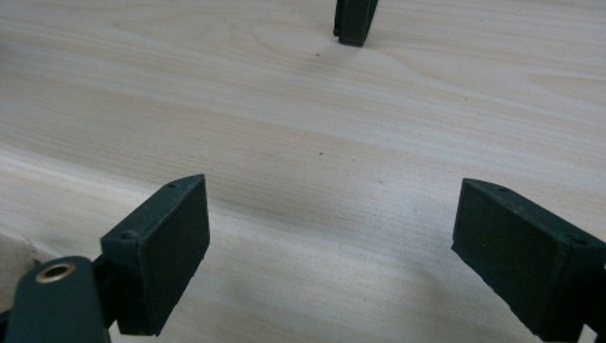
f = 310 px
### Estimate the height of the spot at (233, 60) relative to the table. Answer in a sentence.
Its height is 0.0 cm.

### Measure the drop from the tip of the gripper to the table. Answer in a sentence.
I'd estimate 1.5 cm.

